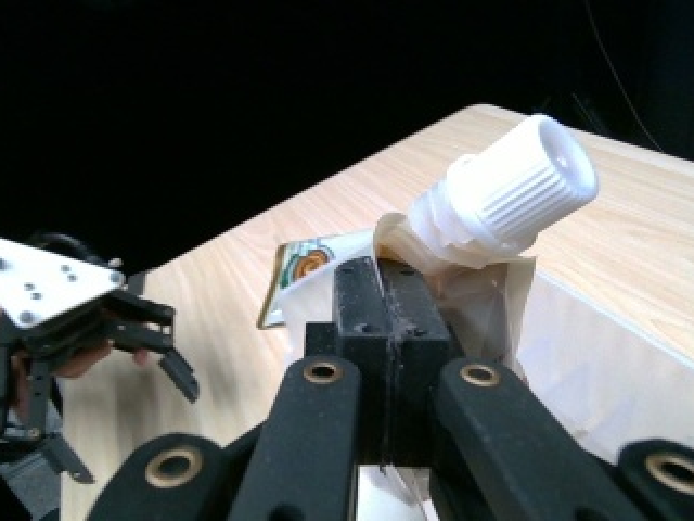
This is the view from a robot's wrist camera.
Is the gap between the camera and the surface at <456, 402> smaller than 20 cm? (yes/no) Yes
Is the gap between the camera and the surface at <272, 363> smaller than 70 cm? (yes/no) Yes
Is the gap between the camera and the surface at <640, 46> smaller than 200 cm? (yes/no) Yes
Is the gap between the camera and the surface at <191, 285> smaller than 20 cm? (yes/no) No
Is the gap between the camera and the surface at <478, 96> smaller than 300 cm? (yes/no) Yes
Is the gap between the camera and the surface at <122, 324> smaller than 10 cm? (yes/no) No
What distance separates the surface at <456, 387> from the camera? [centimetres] Approximately 6.7 cm
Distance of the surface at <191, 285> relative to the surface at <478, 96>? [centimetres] Approximately 107.8 cm
